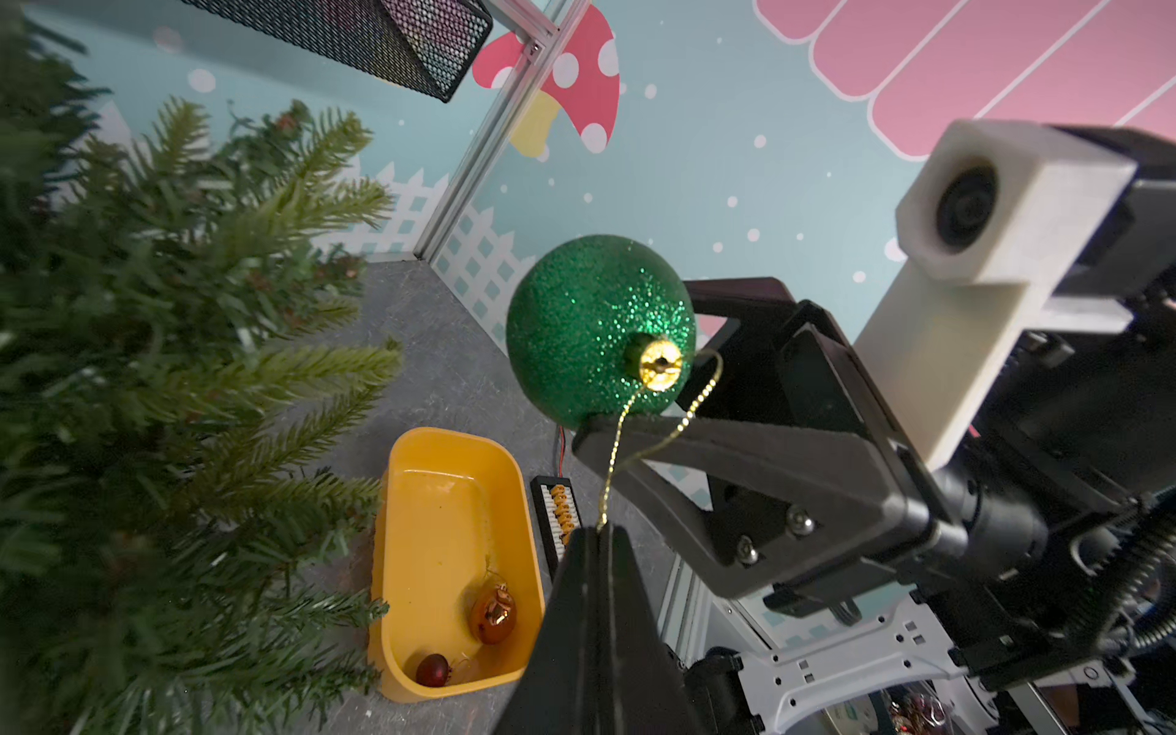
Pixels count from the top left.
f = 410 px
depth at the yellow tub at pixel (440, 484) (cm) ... 53
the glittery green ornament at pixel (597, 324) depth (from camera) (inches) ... 4
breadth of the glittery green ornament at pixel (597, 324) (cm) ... 5
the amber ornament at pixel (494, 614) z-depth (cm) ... 44
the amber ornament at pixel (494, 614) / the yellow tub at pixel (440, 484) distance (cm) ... 17
